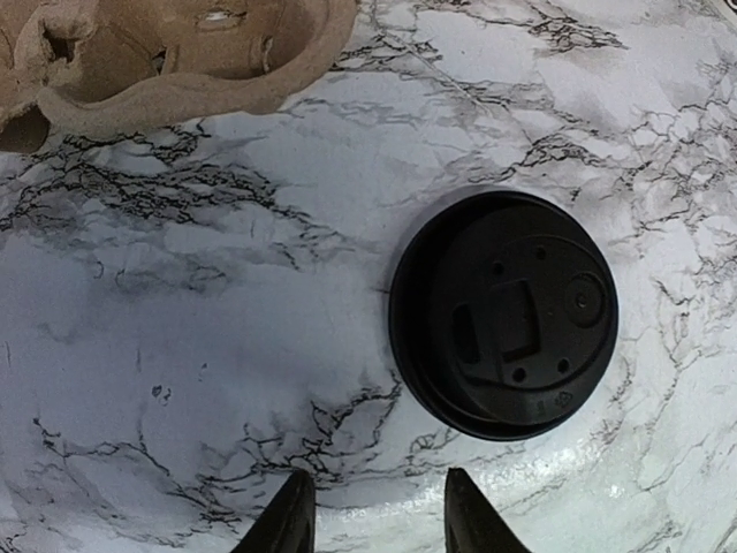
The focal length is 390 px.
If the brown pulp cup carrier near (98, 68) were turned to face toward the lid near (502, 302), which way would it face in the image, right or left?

Right.

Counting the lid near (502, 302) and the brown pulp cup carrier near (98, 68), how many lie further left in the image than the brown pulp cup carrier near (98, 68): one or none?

None.

